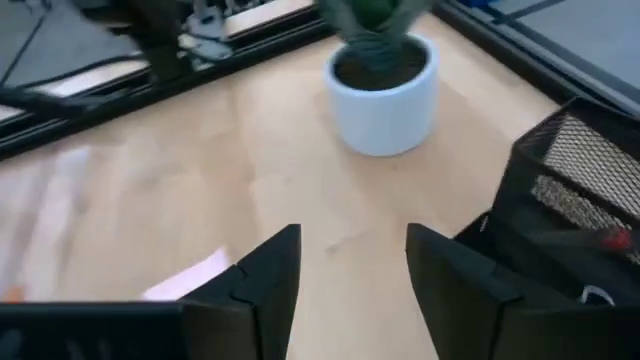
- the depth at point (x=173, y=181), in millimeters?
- Roughly 343 millimeters
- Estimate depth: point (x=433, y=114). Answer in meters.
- Roughly 0.299 meters
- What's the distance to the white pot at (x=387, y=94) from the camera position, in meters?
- Roughly 0.249 meters
